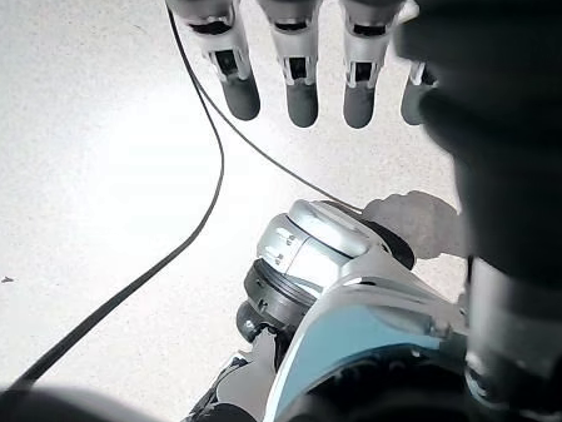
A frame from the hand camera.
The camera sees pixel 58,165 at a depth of 28.9 in.
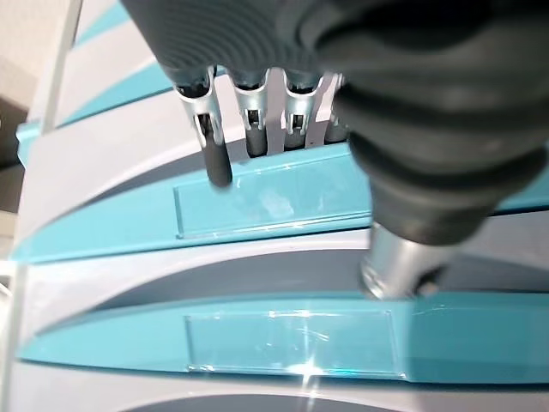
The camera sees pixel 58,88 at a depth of 10.4 in.
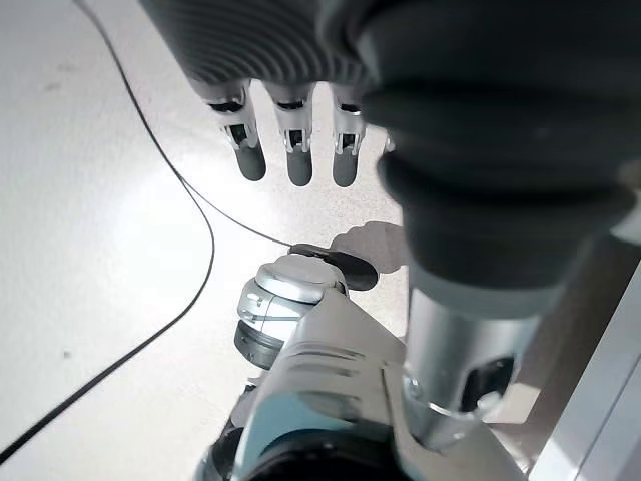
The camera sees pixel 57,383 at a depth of 29.0 in.
